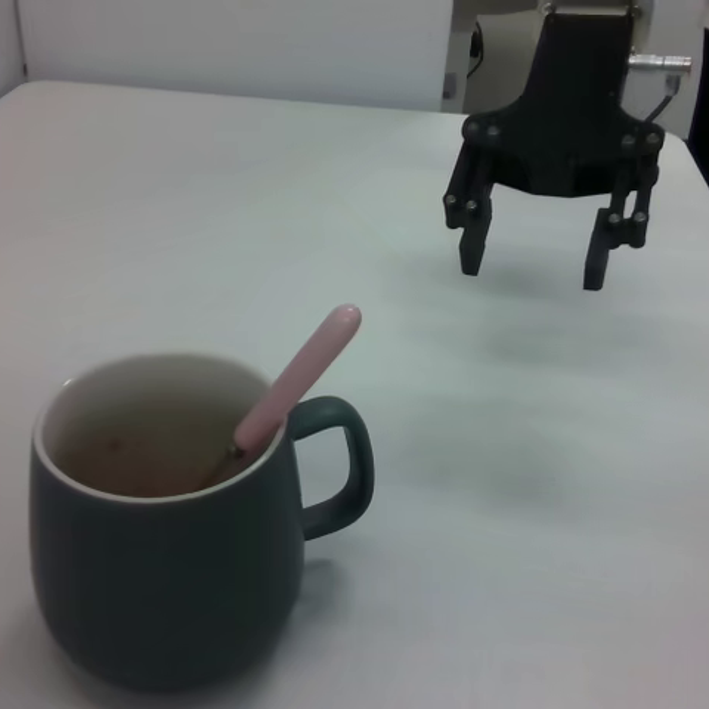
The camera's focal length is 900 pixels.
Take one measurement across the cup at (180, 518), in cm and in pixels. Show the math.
True span ≈ 12.0 cm
Opposite edges: (30, 555), (372, 473)
Apparent span = √((372 − 30)² + (555 − 473)²) = 352 px
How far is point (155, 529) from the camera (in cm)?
25.2
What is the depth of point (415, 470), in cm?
39.5
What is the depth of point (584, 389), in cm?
45.1
